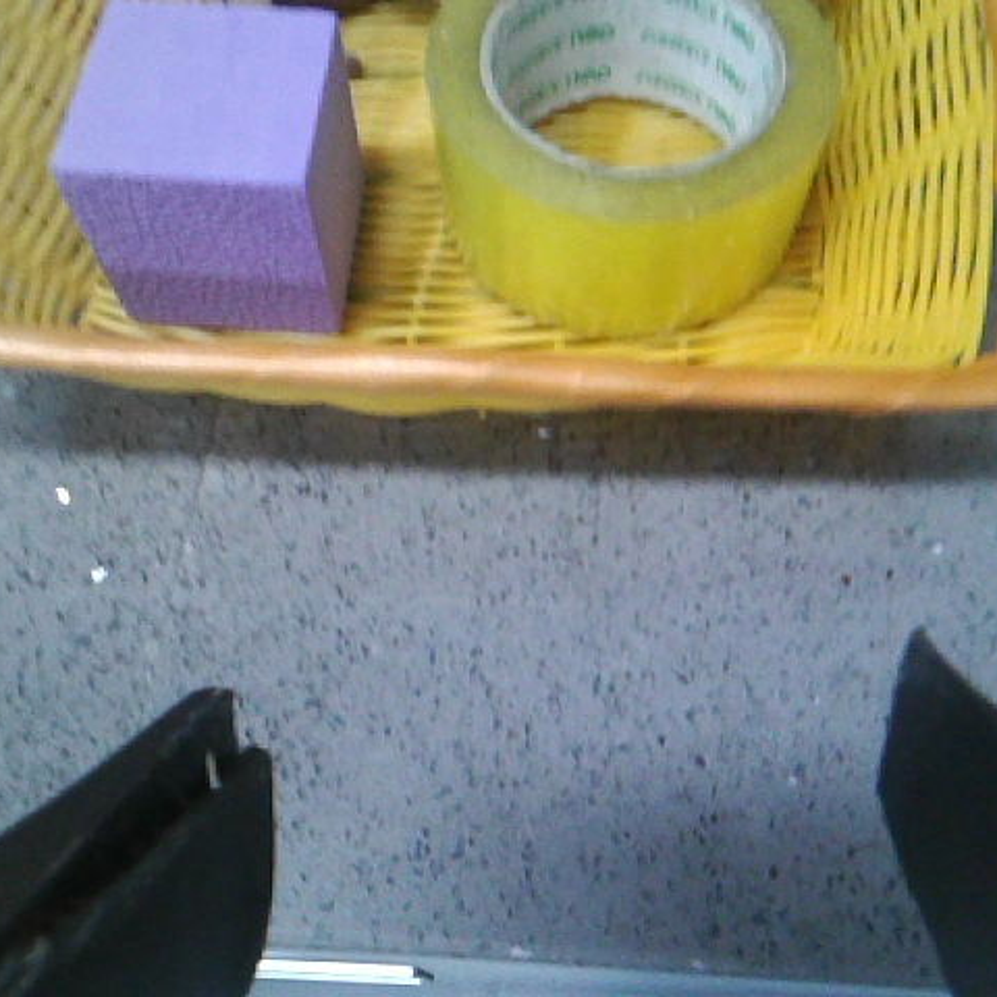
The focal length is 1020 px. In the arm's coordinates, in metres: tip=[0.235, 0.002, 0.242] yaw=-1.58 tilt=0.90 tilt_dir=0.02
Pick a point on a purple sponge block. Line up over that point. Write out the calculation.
Purple sponge block: at (206, 165)
Spot straight below the gripper: (595, 918)
Gap right in the picture ≈ -0.087 m
Gap up in the picture ≈ 0.160 m
Picture right, in the arm's axes = (cos(yaw), sin(yaw)) = (cos(-1.58), sin(-1.58)) = (-0.009, -1.000)
Picture up, in the arm's axes = (-sin(yaw), cos(yaw)) = (1.000, -0.009)
Move = gap right × picture right + gap up × picture up = -0.087 × (-0.009, -1.000) + 0.160 × (1.000, -0.009) = (0.161, 0.086) m
New position = tip + move = (0.235, 0.002) + (0.161, 0.086) = (0.396, 0.088) m
Length of the move = √(0.161² + 0.086²) = 0.183 m
Lined up before moving (within 0.02 m)? 0.183 ≥ 0.02, so no
